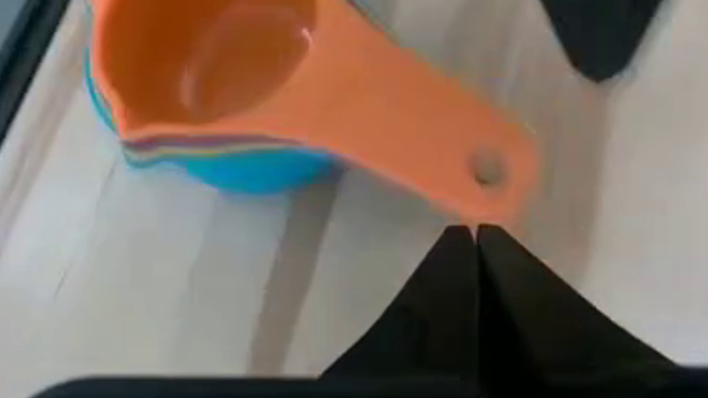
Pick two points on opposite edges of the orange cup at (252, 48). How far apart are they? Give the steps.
Actual span ≈ 11.3 cm
Opposite edges: (95, 16), (472, 93)
Span in the image = √((472 - 95)² + (93 - 16)²) = 385 px
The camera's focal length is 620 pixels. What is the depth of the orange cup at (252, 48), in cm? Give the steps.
Depth = focal length × actual span / span in the image = 620 × 11.3 / 385 = 18.2 cm
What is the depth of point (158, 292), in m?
0.218
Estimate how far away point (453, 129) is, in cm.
17.2
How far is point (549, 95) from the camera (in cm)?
22.5
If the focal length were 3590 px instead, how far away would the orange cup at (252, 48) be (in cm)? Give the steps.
Depth = focal length × actual span / span in the image = 3590 × 11.3 / 385 = 105.4 cm
